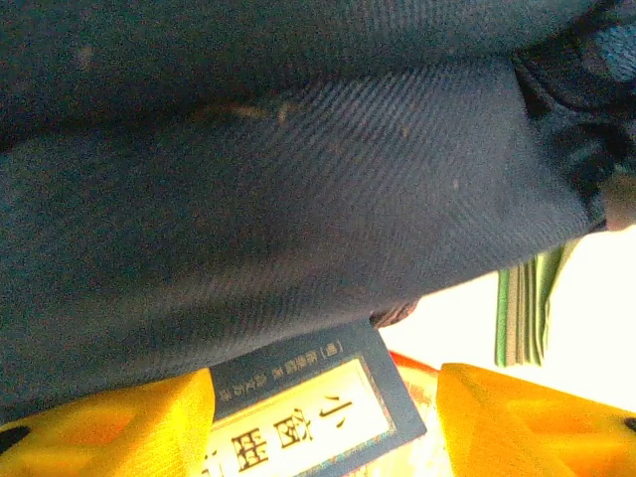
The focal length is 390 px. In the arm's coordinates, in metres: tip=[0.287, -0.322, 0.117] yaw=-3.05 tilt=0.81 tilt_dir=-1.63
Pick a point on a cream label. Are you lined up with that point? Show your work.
Cream label: pixel (299, 422)
Going straight down, the gripper lands at: (297, 381)
Gap right in the image ~ 0.001 m
Gap up in the image ~ -0.017 m
Image right, in the arm's axes = (cos(yaw), sin(yaw)) = (cos(-3.05), sin(-3.05)) = (-0.996, -0.091)
Image up, in the arm's axes = (-sin(yaw), cos(yaw)) = (0.091, -0.996)
Move = gap right * image right + gap up * image up = 0.001 * (-0.996, -0.091) + (-0.017) * (0.091, -0.996) = (-0.003, 0.017) m
Target = tip + move = (0.287, -0.322) + (-0.003, 0.017) = (0.284, -0.305) m
Distance to move = sqrt((-0.003)**2 + 0.017**2) = 0.017 m
Lined up (within 0.02 m)? 0.017 < 0.02, so yes
